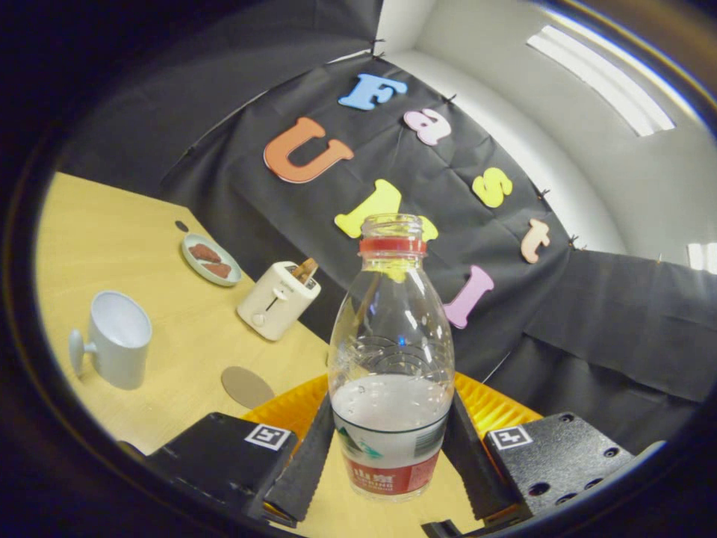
Which one is deeper in the image, the surface at x=487, y=334 or the small round brown coaster at x=246, y=386?

That's the surface at x=487, y=334.

Which one is deeper in the image, the surface at x=503, y=215 or the orange ridged dish at x=294, y=407?

That's the surface at x=503, y=215.

Which one is deeper in the image, the surface at x=576, y=382 or the white toaster at x=278, y=300?

That's the surface at x=576, y=382.

Which one is deeper in the image, the small plate at x=210, y=259 or the surface at x=255, y=274?

That's the surface at x=255, y=274.

Which one is deeper in the image, the surface at x=530, y=222 or the surface at x=366, y=364?

That's the surface at x=530, y=222.

